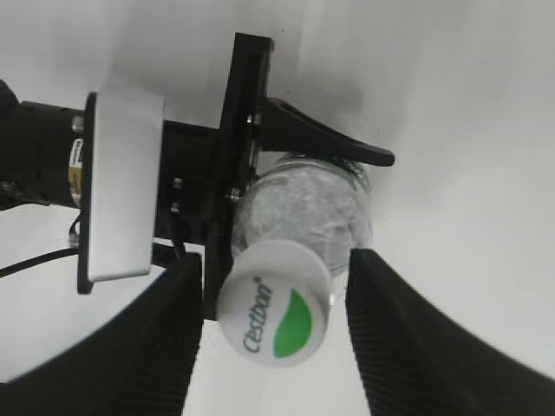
Width-wise, the white cap at pixel [274, 298] comes in at 3 centimeters.
In the comparison between the white cap at pixel [274, 298] and the bottle at pixel [301, 218], the closer to the camera is the white cap.
